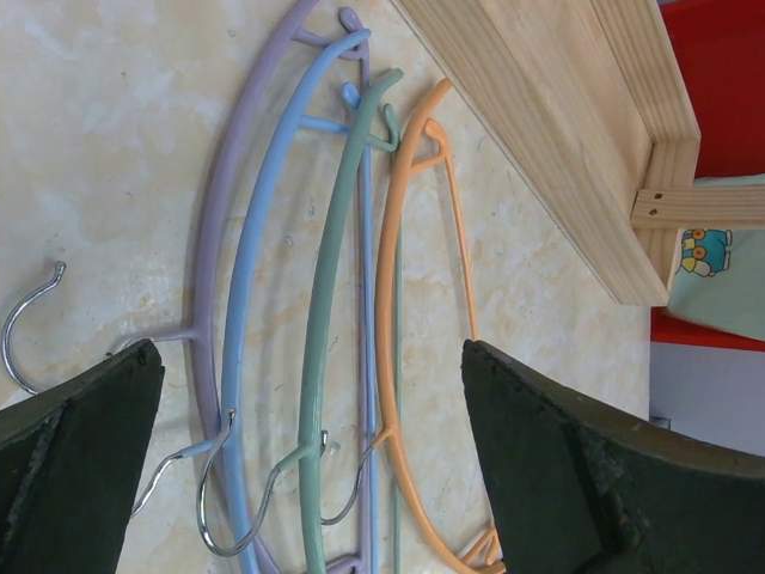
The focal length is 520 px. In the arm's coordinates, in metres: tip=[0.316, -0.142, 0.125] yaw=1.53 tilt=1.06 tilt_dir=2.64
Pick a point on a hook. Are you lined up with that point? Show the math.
Hook: at (47, 287)
Where the gripper would land if it went straight down: (157, 333)
Gap right in the image ≈ -0.048 m
Gap up in the image ≈ 0.020 m
Image right, in the arm's axes = (cos(yaw), sin(yaw)) = (cos(1.53), sin(1.53)) = (0.041, 0.999)
Image up, in the arm's axes = (-sin(yaw), cos(yaw)) = (-0.999, 0.041)
Move = gap right · image right + gap up · image up = -0.048 · (0.041, 0.999) + 0.020 · (-0.999, 0.041) = (-0.022, -0.047) m
Goal = tip + move = (0.316, -0.142) + (-0.022, -0.047) = (0.294, -0.189) m
Length of the move = √((-0.022)² + (-0.047)²) = 0.052 m
Lined up (within 0.02 m)? 0.052 ≥ 0.02, so no
